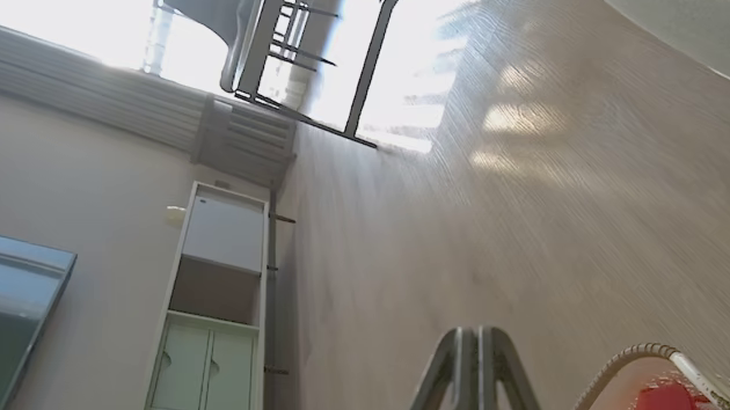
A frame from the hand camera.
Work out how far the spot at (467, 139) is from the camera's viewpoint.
1.23 m

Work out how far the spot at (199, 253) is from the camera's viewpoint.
2.35 m

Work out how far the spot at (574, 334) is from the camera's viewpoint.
0.73 m

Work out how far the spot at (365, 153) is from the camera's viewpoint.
1.98 m

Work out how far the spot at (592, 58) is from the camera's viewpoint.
0.86 m

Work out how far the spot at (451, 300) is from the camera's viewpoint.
1.10 m

